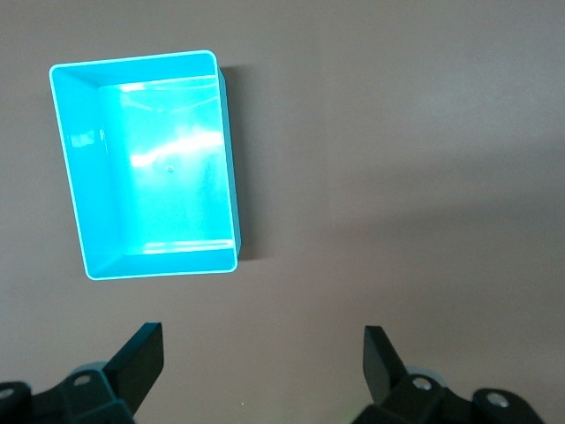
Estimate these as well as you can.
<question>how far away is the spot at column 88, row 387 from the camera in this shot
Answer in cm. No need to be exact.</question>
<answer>10</answer>
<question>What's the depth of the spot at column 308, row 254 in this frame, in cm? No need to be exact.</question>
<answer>62</answer>
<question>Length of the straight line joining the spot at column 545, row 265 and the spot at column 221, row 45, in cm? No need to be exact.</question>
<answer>68</answer>
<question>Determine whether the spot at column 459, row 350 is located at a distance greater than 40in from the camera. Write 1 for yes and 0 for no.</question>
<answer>0</answer>
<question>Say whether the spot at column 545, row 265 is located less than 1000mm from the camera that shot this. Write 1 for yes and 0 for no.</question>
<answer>1</answer>
